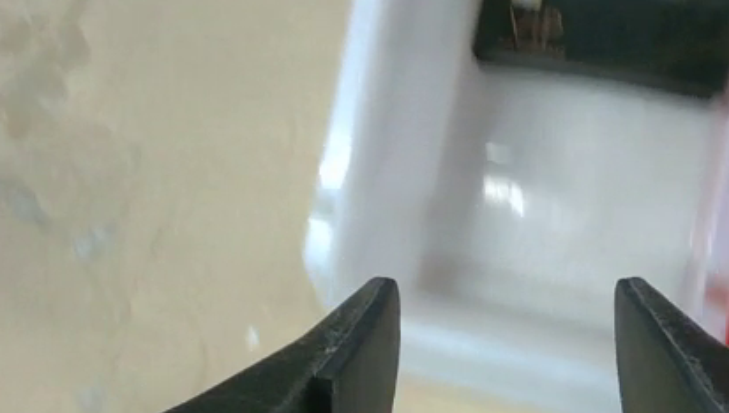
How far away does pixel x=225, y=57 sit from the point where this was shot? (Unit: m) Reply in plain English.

The camera sees pixel x=225, y=57 at a depth of 0.332 m.

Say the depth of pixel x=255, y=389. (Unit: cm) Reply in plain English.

Pixel x=255, y=389 sits 9.4 cm from the camera.

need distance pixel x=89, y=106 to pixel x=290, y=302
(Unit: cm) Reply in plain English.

In the real scene, pixel x=89, y=106 and pixel x=290, y=302 are separated by 12.5 cm, point to point.

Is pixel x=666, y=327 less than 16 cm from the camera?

Yep.

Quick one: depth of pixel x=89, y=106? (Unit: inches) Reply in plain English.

The camera sees pixel x=89, y=106 at a depth of 14.1 in.

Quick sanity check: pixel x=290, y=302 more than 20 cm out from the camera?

Yep.

